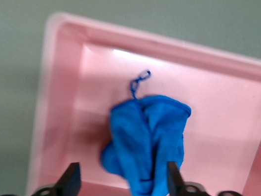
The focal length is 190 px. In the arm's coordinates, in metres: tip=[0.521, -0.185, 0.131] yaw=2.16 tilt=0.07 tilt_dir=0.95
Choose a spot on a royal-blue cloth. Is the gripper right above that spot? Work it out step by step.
Royal-blue cloth: pixel (149, 143)
Going straight down, the gripper lands at: (125, 132)
Error right in the image: about 0.033 m
Error up in the image: about -0.016 m
Image right, in the arm's axes = (cos(yaw), sin(yaw)) = (cos(2.16), sin(2.16)) = (-0.556, 0.831)
Image up, in the arm's axes = (-sin(yaw), cos(yaw)) = (-0.831, -0.556)
Move = error right * image right + error up * image up = 0.033 * (-0.556, 0.831) + (-0.016) * (-0.831, -0.556) = (-0.005, 0.036) m
Target = tip + move = (0.521, -0.185) + (-0.005, 0.036) = (0.516, -0.149) m
Distance to move = sqrt((-0.005)^2 + 0.036^2) = 0.036 m
Lined up (within 0.02 m)? 0.036 >= 0.02, so no
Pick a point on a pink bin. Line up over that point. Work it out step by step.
Pink bin: pixel (60, 78)
Going straight down, the gripper lands at: (125, 132)
Error right in the image: about -0.070 m
Error up in the image: about 0.074 m
Image right, in the arm's axes = (cos(yaw), sin(yaw)) = (cos(2.16), sin(2.16)) = (-0.556, 0.831)
Image up, in the arm's axes = (-sin(yaw), cos(yaw)) = (-0.831, -0.556)
Move = error right * image right + error up * image up = -0.070 * (-0.556, 0.831) + 0.074 * (-0.831, -0.556) = (-0.023, -0.099) m
Target = tip + move = (0.521, -0.185) + (-0.023, -0.099) = (0.498, -0.284) m
Distance to move = sqrt((-0.023)^2 + (-0.099)^2) = 0.102 m
Lined up to begin with (within 0.02 m)? 0.102 >= 0.02, so no
